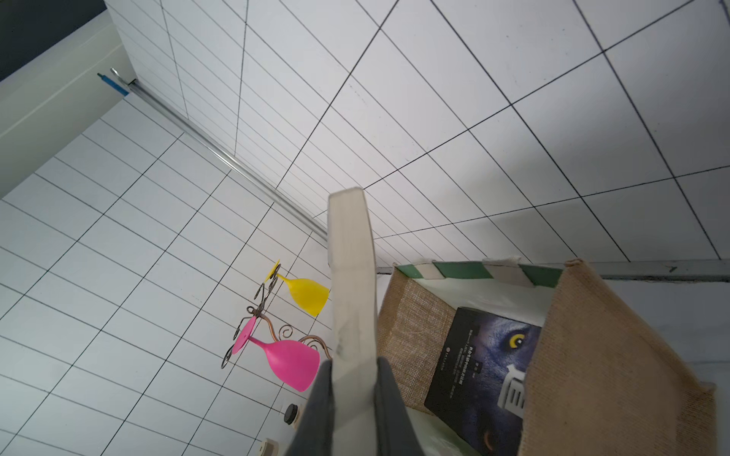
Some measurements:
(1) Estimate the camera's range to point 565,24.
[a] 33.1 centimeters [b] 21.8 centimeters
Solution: [b] 21.8 centimeters
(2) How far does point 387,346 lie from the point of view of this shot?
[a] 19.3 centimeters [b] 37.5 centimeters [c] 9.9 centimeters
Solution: [b] 37.5 centimeters
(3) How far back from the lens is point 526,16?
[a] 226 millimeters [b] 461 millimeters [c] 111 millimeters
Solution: [a] 226 millimeters
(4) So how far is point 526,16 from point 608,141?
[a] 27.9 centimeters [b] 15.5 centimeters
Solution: [b] 15.5 centimeters
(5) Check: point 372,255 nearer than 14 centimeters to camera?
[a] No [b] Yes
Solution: [b] Yes
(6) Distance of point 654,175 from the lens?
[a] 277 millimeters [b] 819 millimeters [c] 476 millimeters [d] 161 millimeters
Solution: [a] 277 millimeters
